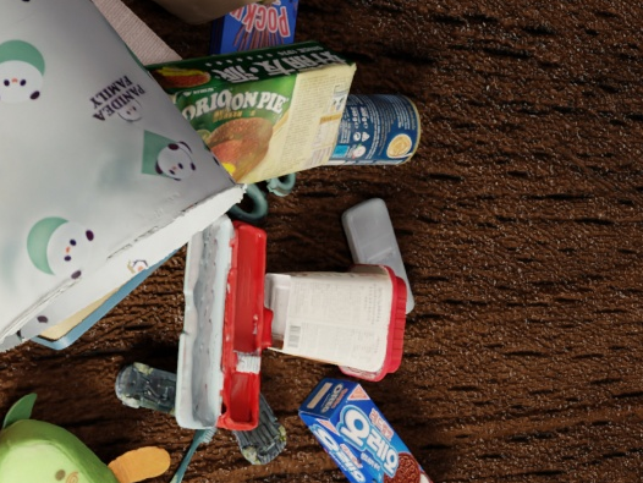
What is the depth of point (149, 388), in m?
1.07
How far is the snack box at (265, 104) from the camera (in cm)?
104.1
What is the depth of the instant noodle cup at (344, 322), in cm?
114.2
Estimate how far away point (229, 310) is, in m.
1.04
